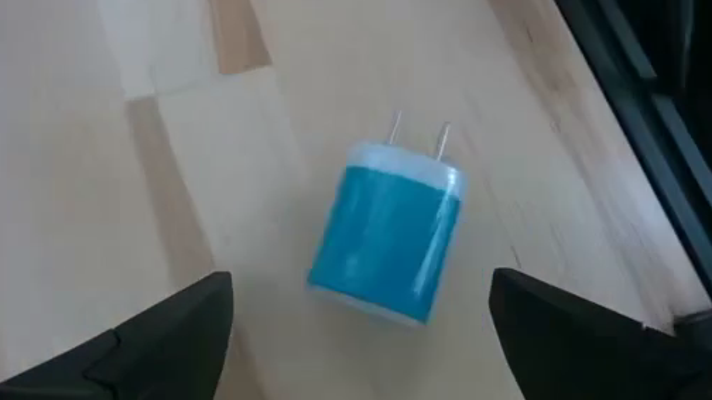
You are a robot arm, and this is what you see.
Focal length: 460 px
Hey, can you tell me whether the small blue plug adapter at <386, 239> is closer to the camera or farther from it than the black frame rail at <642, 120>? closer
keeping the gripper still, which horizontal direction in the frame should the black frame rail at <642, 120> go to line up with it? left
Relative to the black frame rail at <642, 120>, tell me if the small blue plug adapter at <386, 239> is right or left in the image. left
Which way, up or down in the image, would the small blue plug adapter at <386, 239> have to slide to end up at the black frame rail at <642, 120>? up
